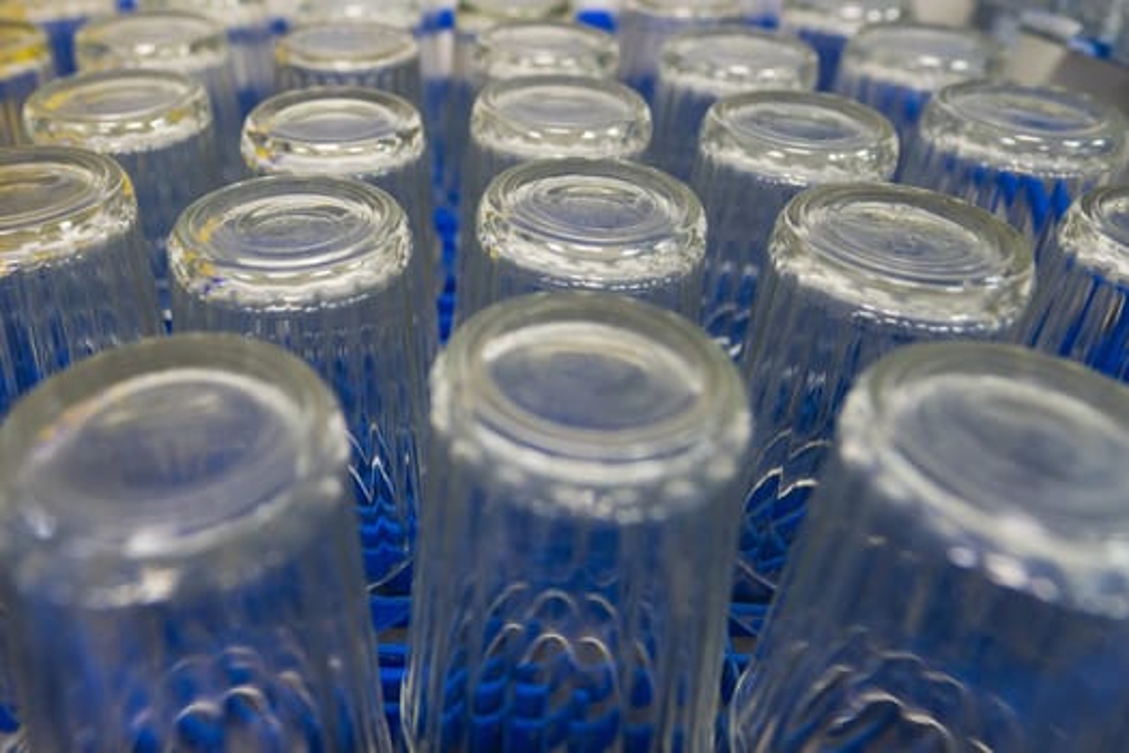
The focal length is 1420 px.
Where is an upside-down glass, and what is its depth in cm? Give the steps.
Location: (325, 319)
Edge pixels: (256, 181), (403, 620)
Size in the image = sqrt((403 - 256)**2 + (620 - 181)**2) = 463 px
Real size ~ 11.0 cm
Distance from the camera = focal length * real size / size in the image = 1420 * 11.0 / 463 = 33.7 cm
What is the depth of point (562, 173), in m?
0.362
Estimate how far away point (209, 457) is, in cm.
26.7
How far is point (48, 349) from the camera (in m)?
0.351
